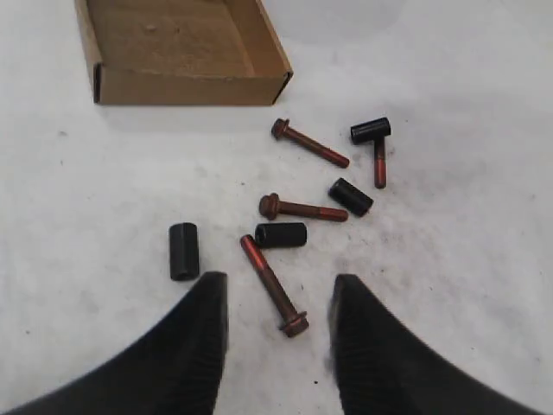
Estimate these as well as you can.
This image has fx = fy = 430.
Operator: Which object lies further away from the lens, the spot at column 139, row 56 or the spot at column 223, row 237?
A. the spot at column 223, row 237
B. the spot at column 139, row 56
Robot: B.
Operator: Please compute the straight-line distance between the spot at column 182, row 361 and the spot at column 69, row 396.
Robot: 1.8 centimetres
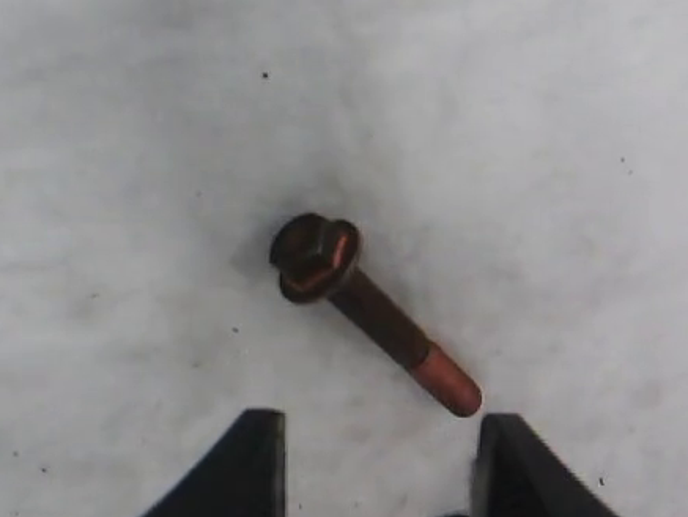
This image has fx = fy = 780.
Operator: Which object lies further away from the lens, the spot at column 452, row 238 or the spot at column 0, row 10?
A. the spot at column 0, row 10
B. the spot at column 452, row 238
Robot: B.
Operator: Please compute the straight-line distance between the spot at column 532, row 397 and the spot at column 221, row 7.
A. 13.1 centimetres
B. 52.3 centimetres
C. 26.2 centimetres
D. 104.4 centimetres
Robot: A.
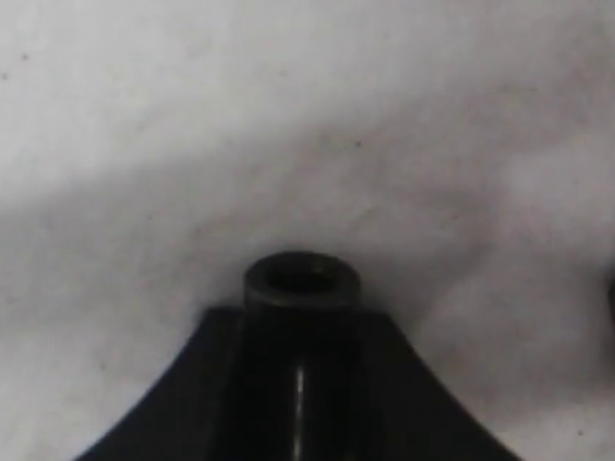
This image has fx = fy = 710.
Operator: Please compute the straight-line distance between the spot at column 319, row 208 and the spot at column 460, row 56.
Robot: 3.1 centimetres
